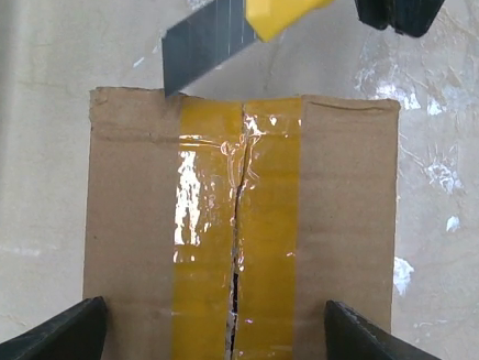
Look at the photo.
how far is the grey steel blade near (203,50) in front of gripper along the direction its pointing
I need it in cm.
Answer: Something like 5.5 cm.
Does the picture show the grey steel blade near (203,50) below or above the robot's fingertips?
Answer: In the picture, the grey steel blade near (203,50) is above the robot's fingertips.
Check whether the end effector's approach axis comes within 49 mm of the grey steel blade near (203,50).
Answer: no
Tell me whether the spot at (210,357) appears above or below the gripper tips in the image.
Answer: The spot at (210,357) appears below the gripper tips in the image.
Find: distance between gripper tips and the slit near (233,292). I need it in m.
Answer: roughly 0.009 m
